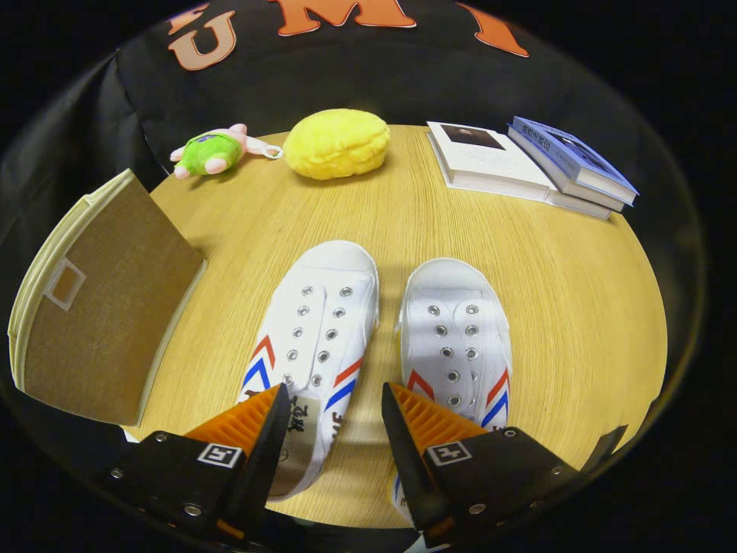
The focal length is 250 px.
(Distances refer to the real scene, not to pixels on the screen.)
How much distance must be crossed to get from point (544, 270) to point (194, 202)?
598mm

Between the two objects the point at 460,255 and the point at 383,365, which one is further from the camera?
the point at 460,255

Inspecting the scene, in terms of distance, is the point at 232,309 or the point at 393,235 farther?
the point at 393,235

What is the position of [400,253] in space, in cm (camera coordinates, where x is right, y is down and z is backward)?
(3.5, -2.8, -27.0)

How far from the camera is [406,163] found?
0.387 m

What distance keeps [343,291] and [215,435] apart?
143mm

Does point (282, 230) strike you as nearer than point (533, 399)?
No

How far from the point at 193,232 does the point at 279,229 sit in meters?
0.171

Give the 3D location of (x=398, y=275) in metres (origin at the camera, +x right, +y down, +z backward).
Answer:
(0.030, -0.001, -0.253)

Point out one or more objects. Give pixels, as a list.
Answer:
- storage box (99, 322)
- wooden table (575, 307)

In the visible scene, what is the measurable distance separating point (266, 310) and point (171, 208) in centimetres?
42.0

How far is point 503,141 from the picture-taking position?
0.378 metres

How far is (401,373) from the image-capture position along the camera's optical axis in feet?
0.628

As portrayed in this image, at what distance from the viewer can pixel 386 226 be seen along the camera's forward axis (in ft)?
0.975

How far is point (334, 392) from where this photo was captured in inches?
5.56

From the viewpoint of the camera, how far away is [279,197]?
1.190 feet

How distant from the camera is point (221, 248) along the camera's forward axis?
305 millimetres

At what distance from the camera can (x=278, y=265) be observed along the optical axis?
0.276 meters
